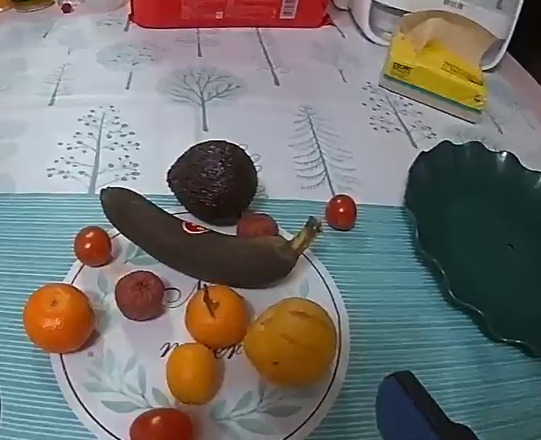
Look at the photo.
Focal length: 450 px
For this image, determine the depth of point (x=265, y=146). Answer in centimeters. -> About 41.9 cm
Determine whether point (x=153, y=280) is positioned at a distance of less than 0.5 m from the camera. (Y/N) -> Y
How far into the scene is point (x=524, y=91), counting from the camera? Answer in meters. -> About 0.640 m
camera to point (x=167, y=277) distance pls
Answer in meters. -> About 0.308 m
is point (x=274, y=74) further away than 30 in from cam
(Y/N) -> N
